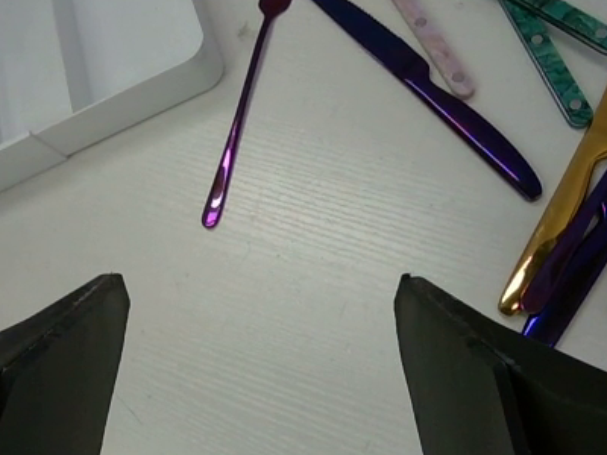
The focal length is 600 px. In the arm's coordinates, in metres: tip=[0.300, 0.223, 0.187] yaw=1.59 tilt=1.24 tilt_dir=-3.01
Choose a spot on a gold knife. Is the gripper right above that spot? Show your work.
Gold knife: pixel (588, 149)
Where the gripper would land: (373, 366)
Gap right in the picture ≈ 0.119 m
Gap up in the picture ≈ 0.105 m
Picture right, in the arm's axes = (cos(yaw), sin(yaw)) = (cos(1.59), sin(1.59)) = (-0.019, 1.000)
Picture up, in the arm's axes = (-sin(yaw), cos(yaw)) = (-1.000, -0.019)
Move = gap right * picture right + gap up * picture up = 0.119 * (-0.019, 1.000) + 0.105 * (-1.000, -0.019) = (-0.107, 0.117) m
Goal = tip + move = (0.300, 0.223) + (-0.107, 0.117) = (0.193, 0.340) m
Distance to move = sqrt((-0.107)^2 + 0.117^2) = 0.159 m
Lined up (within 0.02 m)? 0.159 >= 0.02, so no
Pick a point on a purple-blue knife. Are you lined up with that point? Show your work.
Purple-blue knife: pixel (422, 85)
Where the gripper would land: (373, 366)
Gap right in the picture ≈ 0.040 m
Gap up in the picture ≈ 0.158 m
Picture right, in the arm's axes = (cos(yaw), sin(yaw)) = (cos(1.59), sin(1.59)) = (-0.019, 1.000)
Picture up, in the arm's axes = (-sin(yaw), cos(yaw)) = (-1.000, -0.019)
Move = gap right * picture right + gap up * picture up = 0.040 * (-0.019, 1.000) + 0.158 * (-1.000, -0.019) = (-0.159, 0.037) m
Goal = tip + move = (0.300, 0.223) + (-0.159, 0.037) = (0.141, 0.260) m
Distance to move = sqrt((-0.159)^2 + 0.037^2) = 0.163 m
Lined up (within 0.02 m)? 0.163 >= 0.02, so no
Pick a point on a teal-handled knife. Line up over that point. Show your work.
Teal-handled knife: pixel (544, 55)
Where the gripper would land: (373, 366)
Gap right in the picture ≈ 0.107 m
Gap up in the picture ≈ 0.164 m
Picture right, in the arm's axes = (cos(yaw), sin(yaw)) = (cos(1.59), sin(1.59)) = (-0.019, 1.000)
Picture up, in the arm's axes = (-sin(yaw), cos(yaw)) = (-1.000, -0.019)
Move = gap right * picture right + gap up * picture up = 0.107 * (-0.019, 1.000) + 0.164 * (-1.000, -0.019) = (-0.166, 0.104) m
Goal = tip + move = (0.300, 0.223) + (-0.166, 0.104) = (0.134, 0.327) m
Distance to move = sqrt((-0.166)^2 + 0.104^2) = 0.196 m
Lined up before moving (within 0.02 m)? 0.196 >= 0.02, so no
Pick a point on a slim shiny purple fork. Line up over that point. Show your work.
Slim shiny purple fork: pixel (245, 85)
Where the gripper would land: (373, 366)
Gap right in the picture ≈ -0.072 m
Gap up in the picture ≈ 0.181 m
Picture right, in the arm's axes = (cos(yaw), sin(yaw)) = (cos(1.59), sin(1.59)) = (-0.019, 1.000)
Picture up, in the arm's axes = (-sin(yaw), cos(yaw)) = (-1.000, -0.019)
Move = gap right * picture right + gap up * picture up = -0.072 * (-0.019, 1.000) + 0.181 * (-1.000, -0.019) = (-0.180, -0.075) m
Goal = tip + move = (0.300, 0.223) + (-0.180, -0.075) = (0.120, 0.148) m
Distance to move = sqrt((-0.180)^2 + (-0.075)^2) = 0.195 m
Lined up before moving (within 0.02 m)? 0.195 >= 0.02, so no
